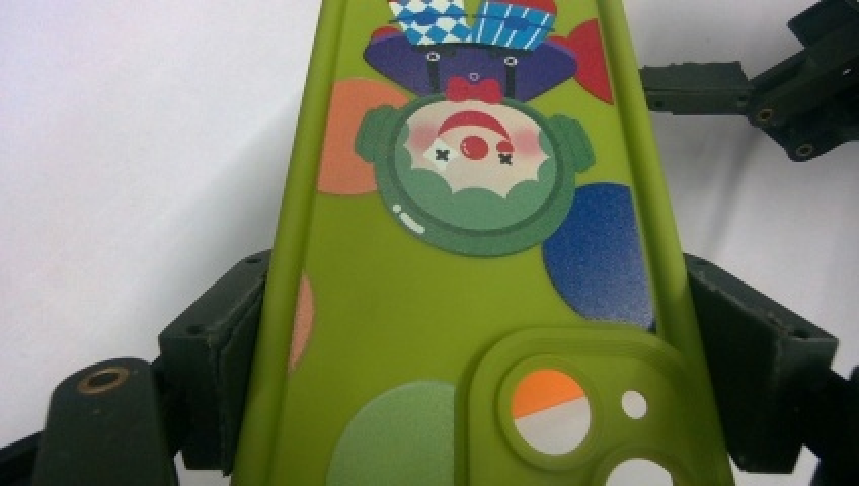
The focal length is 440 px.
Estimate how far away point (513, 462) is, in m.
0.06
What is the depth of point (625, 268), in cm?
7.5
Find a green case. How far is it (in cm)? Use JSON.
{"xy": [481, 353], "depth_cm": 6.8}
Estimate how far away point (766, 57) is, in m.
0.25
